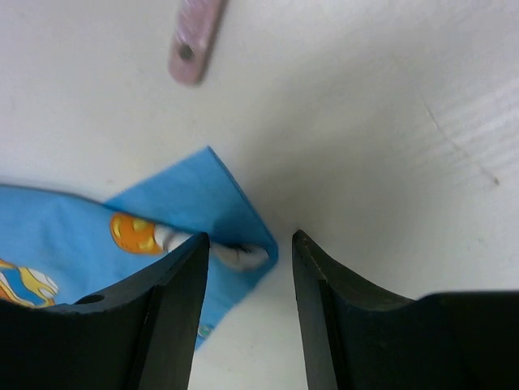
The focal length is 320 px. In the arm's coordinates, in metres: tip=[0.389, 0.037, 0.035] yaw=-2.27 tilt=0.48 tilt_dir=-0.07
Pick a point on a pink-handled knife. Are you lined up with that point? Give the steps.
Pink-handled knife: at (199, 16)
Going straight down, the gripper lands at: (254, 230)
Gap right in the image ≈ -0.017 m
Gap up in the image ≈ 0.090 m
Image right, in the arm's axes = (cos(yaw), sin(yaw)) = (cos(-2.27), sin(-2.27)) = (-0.644, -0.765)
Image up, in the arm's axes = (-sin(yaw), cos(yaw)) = (0.765, -0.644)
Move = gap right * image right + gap up * image up = -0.017 * (-0.644, -0.765) + 0.090 * (0.765, -0.644) = (0.080, -0.045) m
Goal = tip + move = (0.389, 0.037) + (0.080, -0.045) = (0.469, -0.008) m
Distance to move = sqrt(0.080^2 + (-0.045)^2) = 0.092 m
Lined up (within 0.02 m)? 0.092 >= 0.02, so no
